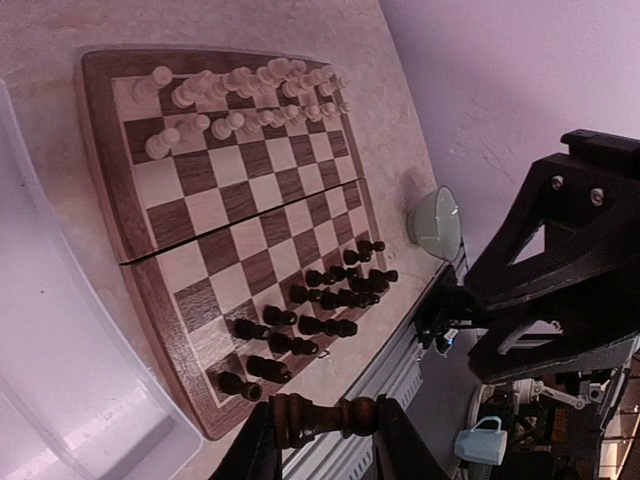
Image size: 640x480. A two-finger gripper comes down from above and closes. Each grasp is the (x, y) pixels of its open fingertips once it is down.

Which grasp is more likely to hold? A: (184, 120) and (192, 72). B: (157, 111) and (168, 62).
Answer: A

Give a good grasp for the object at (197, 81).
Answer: [[165, 89], [204, 98]]

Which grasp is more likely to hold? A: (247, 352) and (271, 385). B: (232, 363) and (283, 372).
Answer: A

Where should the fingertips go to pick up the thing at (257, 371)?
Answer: [[243, 380], [276, 355]]

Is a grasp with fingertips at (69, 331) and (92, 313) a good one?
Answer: No

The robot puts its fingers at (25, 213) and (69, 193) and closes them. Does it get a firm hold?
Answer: No

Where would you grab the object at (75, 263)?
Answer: [[58, 273], [89, 253]]

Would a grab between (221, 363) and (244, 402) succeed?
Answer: Yes

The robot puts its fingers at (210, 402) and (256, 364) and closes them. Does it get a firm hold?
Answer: No

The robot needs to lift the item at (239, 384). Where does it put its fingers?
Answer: [[213, 362], [252, 400]]

